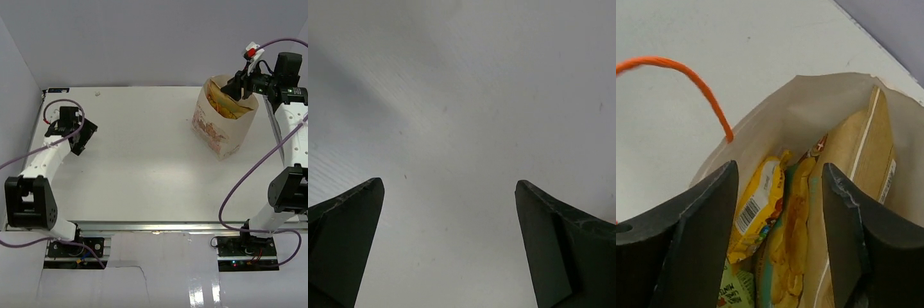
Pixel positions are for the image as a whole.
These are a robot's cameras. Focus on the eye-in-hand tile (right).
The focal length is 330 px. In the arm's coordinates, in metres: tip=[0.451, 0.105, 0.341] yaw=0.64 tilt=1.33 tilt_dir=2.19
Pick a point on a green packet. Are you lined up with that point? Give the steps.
Green packet: pixel (734, 289)
Spot straight below the gripper: (773, 231)
Offset right in the image ≈ -0.035 m
Offset up in the image ≈ -0.051 m
Image right, in the arm's axes = (cos(yaw), sin(yaw)) = (cos(0.64), sin(0.64)) = (0.802, 0.597)
Image up, in the arm's axes = (-sin(yaw), cos(yaw)) = (-0.597, 0.802)
Move = offset right * image right + offset up * image up = -0.035 * (0.802, 0.597) + (-0.051) * (-0.597, 0.802) = (0.002, -0.062) m
Target = tip + move = (0.451, 0.105) + (0.002, -0.062) = (0.453, 0.043) m
Length of the move = sqrt(0.002^2 + (-0.062)^2) = 0.062 m
Lined up (within 0.02 m)? 0.062 >= 0.02, so no
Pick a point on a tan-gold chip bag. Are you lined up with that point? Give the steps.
Tan-gold chip bag: pixel (865, 146)
Spot straight below the gripper: (773, 231)
Offset right in the image ≈ 0.063 m
Offset up in the image ≈ 0.044 m
Image right, in the arm's axes = (cos(yaw), sin(yaw)) = (cos(0.64), sin(0.64)) = (0.802, 0.597)
Image up, in the arm's axes = (-sin(yaw), cos(yaw)) = (-0.597, 0.802)
Move = offset right * image right + offset up * image up = 0.063 * (0.802, 0.597) + 0.044 * (-0.597, 0.802) = (0.024, 0.073) m
Target = tip + move = (0.451, 0.105) + (0.024, 0.073) = (0.475, 0.178) m
Length of the move = sqrt(0.024^2 + 0.073^2) = 0.077 m
Lined up (within 0.02 m)? 0.077 >= 0.02, so no
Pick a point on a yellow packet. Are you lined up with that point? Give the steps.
Yellow packet: pixel (759, 201)
Spot straight below the gripper: (773, 231)
Offset right in the image ≈ -0.014 m
Offset up in the image ≈ 0.027 m
Image right, in the arm's axes = (cos(yaw), sin(yaw)) = (cos(0.64), sin(0.64)) = (0.802, 0.597)
Image up, in the arm's axes = (-sin(yaw), cos(yaw)) = (-0.597, 0.802)
Move = offset right * image right + offset up * image up = -0.014 * (0.802, 0.597) + 0.027 * (-0.597, 0.802) = (-0.027, 0.013) m
Target = tip + move = (0.451, 0.105) + (-0.027, 0.013) = (0.424, 0.118) m
Length of the move = sqrt((-0.027)^2 + 0.013^2) = 0.030 m
Lined up (within 0.02 m)? 0.030 >= 0.02, so no
